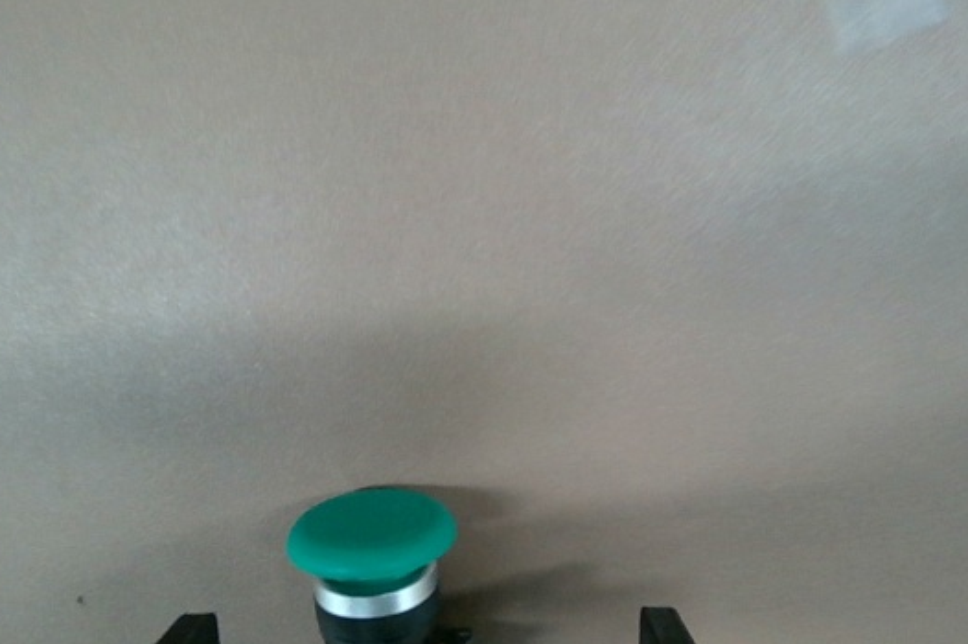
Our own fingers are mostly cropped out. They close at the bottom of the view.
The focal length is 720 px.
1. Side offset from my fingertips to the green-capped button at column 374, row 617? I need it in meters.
0.013 meters to the left
